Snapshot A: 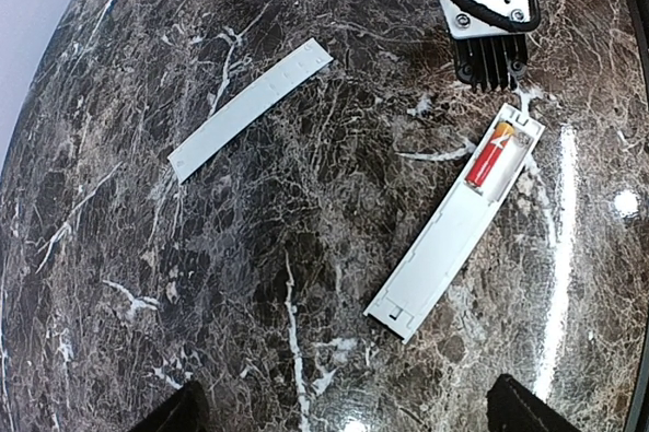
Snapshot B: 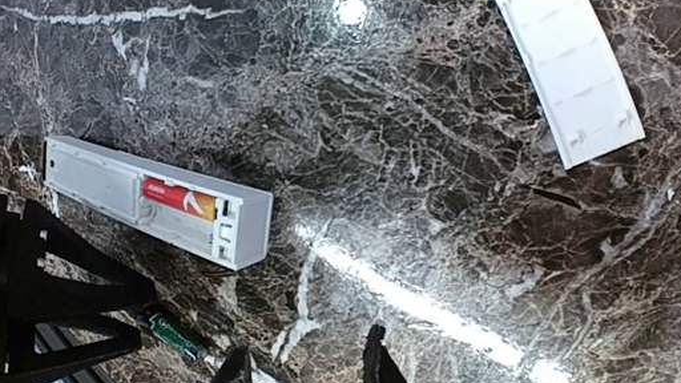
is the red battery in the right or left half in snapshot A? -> Right
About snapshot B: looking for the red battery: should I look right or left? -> Left
